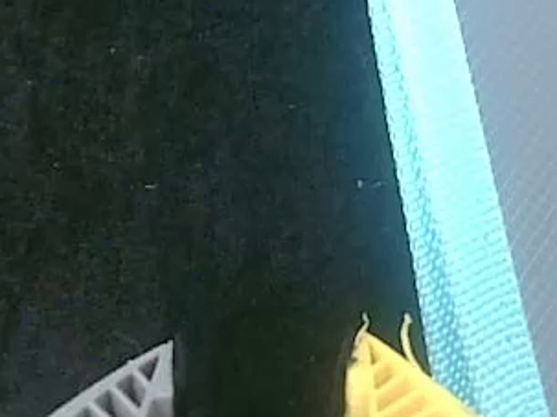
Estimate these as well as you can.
The surface at (390, 138) is at a depth of 14.6 cm.
The straight-line distance between the surface at (52, 140) and the surface at (390, 138) is 5.9 cm.
The range from the camera to the surface at (195, 280) is 14.2 cm.
From the lens, the surface at (177, 320) is about 14.1 cm away.
